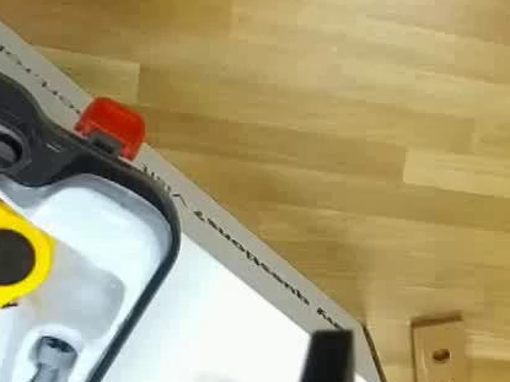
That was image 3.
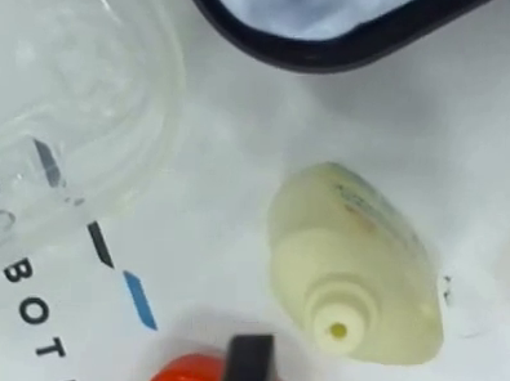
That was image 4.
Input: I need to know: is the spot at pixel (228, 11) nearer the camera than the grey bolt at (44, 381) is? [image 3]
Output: No.
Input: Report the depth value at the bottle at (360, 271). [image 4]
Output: About 0.228 meters.
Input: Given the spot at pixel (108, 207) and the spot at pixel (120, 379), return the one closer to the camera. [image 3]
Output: The spot at pixel (108, 207).
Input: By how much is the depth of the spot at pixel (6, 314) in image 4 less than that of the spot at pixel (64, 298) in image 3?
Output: 0.161 meters.
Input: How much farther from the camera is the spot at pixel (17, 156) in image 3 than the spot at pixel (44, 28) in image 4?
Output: 0.182 meters.
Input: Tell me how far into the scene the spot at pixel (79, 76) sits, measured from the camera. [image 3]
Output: About 0.605 meters.
